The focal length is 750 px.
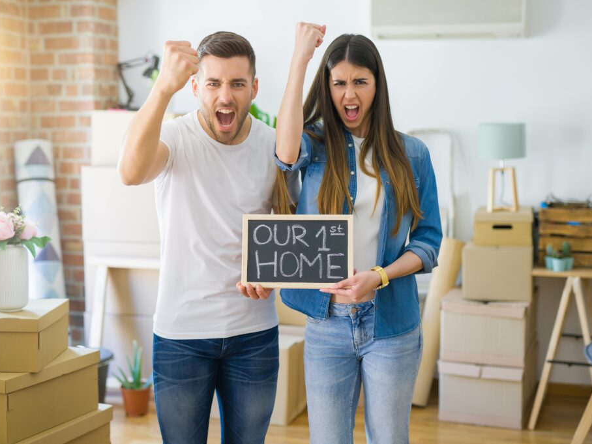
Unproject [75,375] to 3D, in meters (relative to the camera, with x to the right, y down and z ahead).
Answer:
(-0.77, 0.54, 2.62)

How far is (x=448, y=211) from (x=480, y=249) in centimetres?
54

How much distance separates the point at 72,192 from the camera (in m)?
4.35

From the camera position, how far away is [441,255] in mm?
4015

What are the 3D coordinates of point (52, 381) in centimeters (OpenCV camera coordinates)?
(-82, 54, 253)

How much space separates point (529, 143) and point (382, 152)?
7.89 ft

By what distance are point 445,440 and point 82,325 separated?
7.25 feet

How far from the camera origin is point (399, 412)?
1895mm

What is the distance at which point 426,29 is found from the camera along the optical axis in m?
4.00

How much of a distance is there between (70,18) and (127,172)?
2843mm

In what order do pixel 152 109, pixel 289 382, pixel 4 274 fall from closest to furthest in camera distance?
pixel 152 109
pixel 4 274
pixel 289 382

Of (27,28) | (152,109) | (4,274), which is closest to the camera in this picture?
(152,109)

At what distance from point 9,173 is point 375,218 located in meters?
2.88

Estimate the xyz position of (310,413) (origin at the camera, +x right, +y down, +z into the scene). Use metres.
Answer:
(0.04, 0.50, 1.94)

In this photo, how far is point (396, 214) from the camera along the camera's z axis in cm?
192

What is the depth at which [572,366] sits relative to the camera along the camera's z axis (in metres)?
4.12

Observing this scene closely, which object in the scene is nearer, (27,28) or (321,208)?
(321,208)

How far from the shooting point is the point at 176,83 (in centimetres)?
172

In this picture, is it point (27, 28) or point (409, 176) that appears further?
point (27, 28)

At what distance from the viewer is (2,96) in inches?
164

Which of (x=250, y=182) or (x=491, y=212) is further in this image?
(x=491, y=212)

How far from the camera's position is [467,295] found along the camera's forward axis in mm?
3691

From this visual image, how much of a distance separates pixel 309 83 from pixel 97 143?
1.24m
